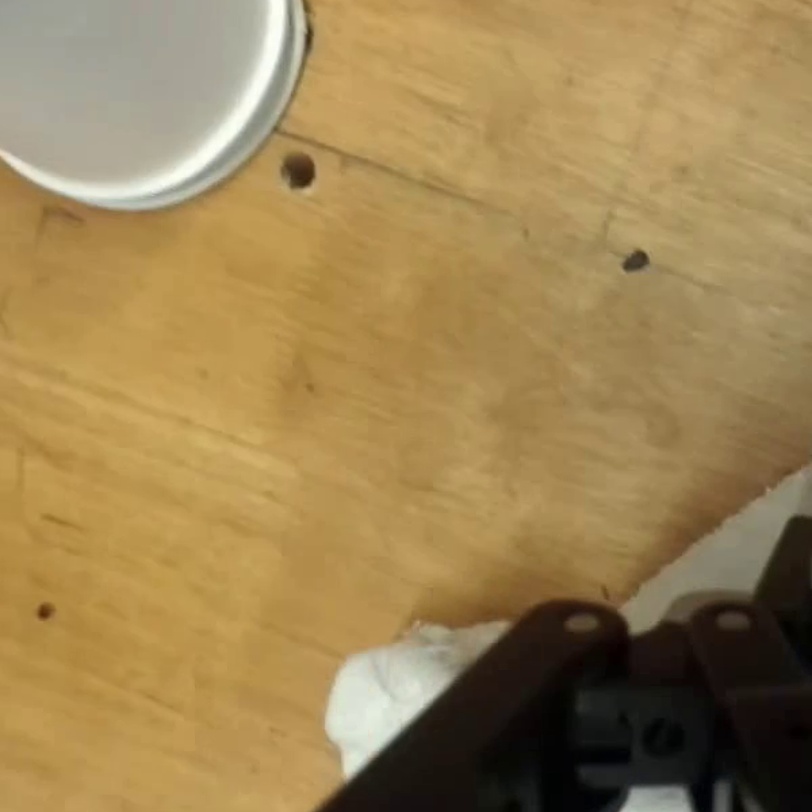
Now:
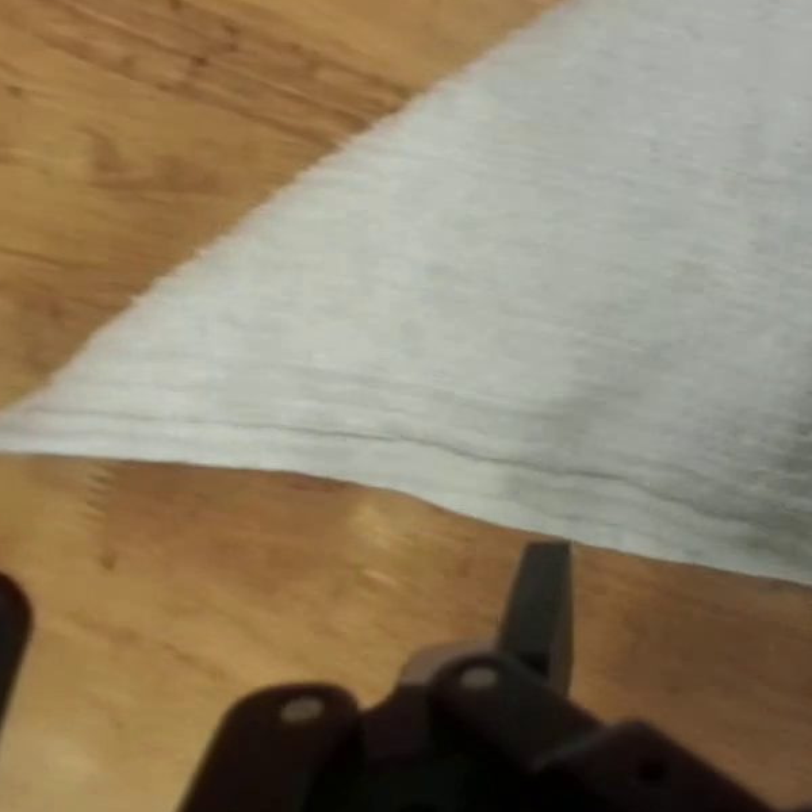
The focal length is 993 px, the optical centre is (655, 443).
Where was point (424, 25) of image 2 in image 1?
out of view
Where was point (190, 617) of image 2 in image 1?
out of view
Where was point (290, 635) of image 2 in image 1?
out of view
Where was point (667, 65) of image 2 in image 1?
out of view
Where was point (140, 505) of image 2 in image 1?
out of view
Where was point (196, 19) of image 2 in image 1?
out of view
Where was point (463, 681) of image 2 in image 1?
on the gripper
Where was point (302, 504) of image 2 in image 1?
out of view
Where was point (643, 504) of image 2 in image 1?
out of view
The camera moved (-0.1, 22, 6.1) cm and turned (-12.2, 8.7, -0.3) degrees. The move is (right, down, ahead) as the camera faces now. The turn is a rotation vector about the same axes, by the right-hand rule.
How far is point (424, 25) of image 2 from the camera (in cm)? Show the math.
In image 1: out of view, so can't triangulate
Estimated depth ~ 20.9 cm
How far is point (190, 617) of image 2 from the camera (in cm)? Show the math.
In image 1: out of view, so can't triangulate
Estimated depth ~ 23.5 cm
